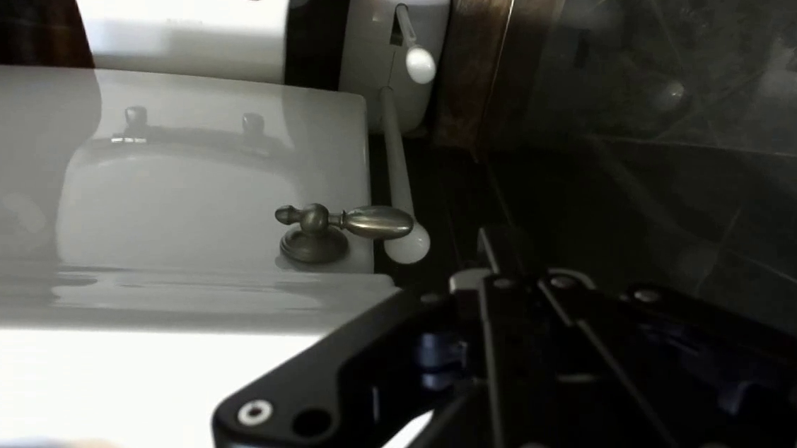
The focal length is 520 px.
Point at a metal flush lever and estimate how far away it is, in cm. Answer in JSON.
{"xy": [313, 244], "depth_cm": 32.9}
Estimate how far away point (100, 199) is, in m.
0.357
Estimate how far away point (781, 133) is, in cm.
76.3
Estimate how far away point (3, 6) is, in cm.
85.2
